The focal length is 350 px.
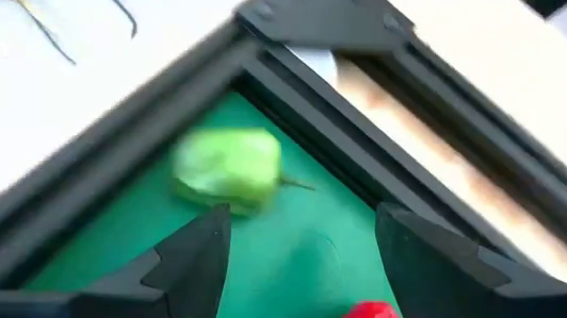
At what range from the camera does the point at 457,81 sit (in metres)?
0.165

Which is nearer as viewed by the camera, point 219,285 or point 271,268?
point 219,285

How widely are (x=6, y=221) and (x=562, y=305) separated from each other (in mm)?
127

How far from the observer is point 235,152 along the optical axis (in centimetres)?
12.4

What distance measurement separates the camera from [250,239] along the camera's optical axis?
0.445ft

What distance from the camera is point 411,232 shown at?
8.5 cm

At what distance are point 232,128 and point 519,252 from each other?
0.430 ft

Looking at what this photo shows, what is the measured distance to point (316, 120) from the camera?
0.457 ft

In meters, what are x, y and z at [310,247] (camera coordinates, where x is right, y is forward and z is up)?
(0.011, 0.141, -0.036)

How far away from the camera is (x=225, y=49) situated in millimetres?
138

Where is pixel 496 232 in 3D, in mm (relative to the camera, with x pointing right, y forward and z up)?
(89, 145, -31)

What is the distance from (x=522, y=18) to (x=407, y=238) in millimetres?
221

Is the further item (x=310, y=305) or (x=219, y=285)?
(x=310, y=305)

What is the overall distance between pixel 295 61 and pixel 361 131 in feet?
0.130

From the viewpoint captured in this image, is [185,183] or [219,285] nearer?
[219,285]

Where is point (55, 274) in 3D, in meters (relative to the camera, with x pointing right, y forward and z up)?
(-0.076, 0.114, -0.039)

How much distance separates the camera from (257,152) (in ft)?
0.410

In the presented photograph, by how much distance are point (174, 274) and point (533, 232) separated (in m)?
0.174

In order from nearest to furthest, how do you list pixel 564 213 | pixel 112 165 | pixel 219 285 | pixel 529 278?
pixel 529 278 < pixel 219 285 < pixel 112 165 < pixel 564 213

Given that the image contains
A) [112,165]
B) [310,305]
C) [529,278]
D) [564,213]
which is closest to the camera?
[529,278]

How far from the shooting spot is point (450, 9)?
0.213 meters

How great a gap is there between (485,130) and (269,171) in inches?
4.24

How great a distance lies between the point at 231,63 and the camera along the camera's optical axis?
136 mm
